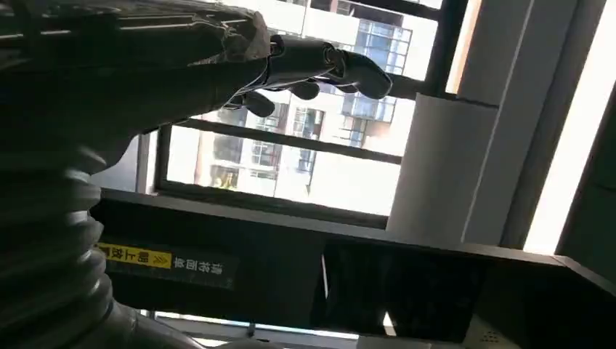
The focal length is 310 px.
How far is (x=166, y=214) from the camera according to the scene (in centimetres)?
40.5

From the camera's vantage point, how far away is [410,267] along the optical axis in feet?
1.40

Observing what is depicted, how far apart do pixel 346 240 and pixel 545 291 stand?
29.7 cm

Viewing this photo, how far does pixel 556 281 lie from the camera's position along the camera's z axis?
435 millimetres

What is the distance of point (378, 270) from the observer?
1.395 feet

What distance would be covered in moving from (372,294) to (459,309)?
128 millimetres

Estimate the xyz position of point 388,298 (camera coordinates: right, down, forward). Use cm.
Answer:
(10.6, 17.1, 43.3)

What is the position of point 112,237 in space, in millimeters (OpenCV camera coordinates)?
(-265, 82, 409)

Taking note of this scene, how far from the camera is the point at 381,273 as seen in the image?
1.398ft

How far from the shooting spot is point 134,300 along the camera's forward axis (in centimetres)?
42.4

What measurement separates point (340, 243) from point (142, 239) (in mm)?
263

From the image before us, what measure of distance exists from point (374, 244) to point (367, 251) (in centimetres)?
1.4

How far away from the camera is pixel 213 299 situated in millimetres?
427

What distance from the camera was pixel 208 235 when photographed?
411 millimetres

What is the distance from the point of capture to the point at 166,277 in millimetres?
420

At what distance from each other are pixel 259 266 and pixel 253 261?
0.037 feet

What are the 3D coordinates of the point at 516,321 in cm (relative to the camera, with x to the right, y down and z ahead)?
(29.4, 21.1, 44.5)

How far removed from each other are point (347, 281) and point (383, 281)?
0.05m
